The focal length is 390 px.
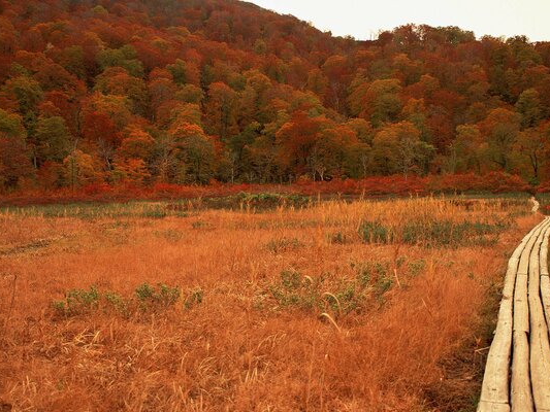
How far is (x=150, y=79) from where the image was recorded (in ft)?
247

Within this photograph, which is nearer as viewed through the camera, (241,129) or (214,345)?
(214,345)

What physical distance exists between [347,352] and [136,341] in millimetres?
2141

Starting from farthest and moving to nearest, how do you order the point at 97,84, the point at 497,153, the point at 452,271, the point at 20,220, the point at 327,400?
1. the point at 97,84
2. the point at 497,153
3. the point at 20,220
4. the point at 452,271
5. the point at 327,400

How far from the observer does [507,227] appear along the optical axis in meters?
14.3

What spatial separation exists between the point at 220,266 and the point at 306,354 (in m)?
4.31

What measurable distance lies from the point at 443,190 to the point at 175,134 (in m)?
35.6

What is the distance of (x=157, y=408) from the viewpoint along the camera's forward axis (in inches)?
115

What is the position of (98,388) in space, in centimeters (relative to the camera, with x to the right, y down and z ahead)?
(-143, 149, 316)

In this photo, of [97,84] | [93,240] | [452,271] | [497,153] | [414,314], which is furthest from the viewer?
[97,84]

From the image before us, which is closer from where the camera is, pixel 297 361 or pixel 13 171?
pixel 297 361

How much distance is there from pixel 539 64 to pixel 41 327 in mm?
99382

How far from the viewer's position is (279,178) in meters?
62.9

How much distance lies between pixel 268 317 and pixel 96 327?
2.02 meters

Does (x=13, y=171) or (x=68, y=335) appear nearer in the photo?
(x=68, y=335)

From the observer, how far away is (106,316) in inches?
191

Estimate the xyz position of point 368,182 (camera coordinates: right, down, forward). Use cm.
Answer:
(1111, -275, 4642)

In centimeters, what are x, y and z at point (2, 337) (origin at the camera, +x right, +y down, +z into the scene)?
(-288, 139, 411)

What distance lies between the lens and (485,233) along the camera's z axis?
41.8ft

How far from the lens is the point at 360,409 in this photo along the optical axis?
2893 millimetres

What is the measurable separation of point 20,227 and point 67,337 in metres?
14.6

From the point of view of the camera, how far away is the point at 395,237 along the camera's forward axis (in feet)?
36.1

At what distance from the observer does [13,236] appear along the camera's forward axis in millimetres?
13595
